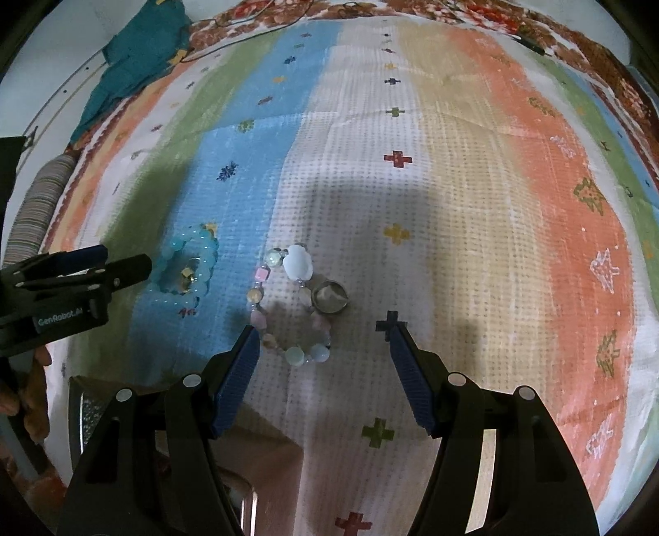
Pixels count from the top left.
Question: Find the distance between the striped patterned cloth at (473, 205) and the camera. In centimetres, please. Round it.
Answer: Approx. 14 cm

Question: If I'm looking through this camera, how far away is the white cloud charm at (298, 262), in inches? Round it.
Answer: Approx. 6 in

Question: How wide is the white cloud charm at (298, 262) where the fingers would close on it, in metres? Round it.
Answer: Approx. 0.02 m

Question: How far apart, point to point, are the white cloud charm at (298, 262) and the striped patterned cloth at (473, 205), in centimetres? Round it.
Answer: Approx. 12 cm

